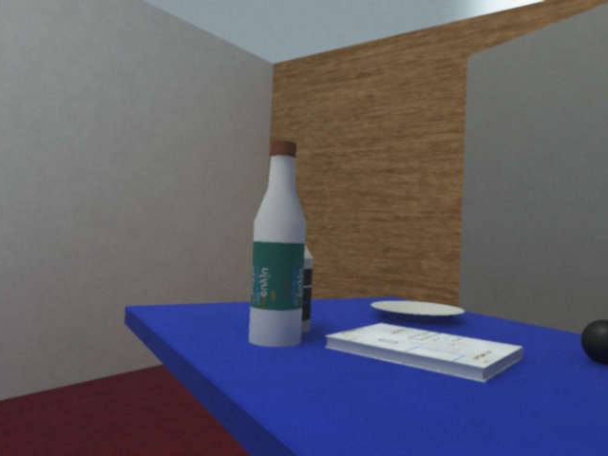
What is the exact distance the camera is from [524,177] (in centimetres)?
101.5

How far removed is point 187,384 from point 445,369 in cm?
24.4

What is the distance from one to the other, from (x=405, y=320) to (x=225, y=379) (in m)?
0.383

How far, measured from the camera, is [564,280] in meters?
0.926

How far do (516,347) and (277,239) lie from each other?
0.284 meters

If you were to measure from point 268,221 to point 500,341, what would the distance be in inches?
13.13

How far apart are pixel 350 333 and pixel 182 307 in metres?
0.343

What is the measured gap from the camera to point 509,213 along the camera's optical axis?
1044 mm

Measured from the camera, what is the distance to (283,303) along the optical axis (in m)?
0.531

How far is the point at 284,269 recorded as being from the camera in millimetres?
531

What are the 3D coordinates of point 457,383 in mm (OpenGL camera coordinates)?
(134, -136, -414)

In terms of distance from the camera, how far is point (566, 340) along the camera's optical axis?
62.3 centimetres

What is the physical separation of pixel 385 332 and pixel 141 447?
1.945 m

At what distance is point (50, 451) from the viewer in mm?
2064

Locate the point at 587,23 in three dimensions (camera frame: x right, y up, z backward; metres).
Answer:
(0.550, 0.397, -0.910)

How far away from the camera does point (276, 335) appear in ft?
1.736

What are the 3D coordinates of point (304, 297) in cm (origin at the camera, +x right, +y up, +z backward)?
(0.1, -8.9, -61.4)

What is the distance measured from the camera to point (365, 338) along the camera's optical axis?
0.526m
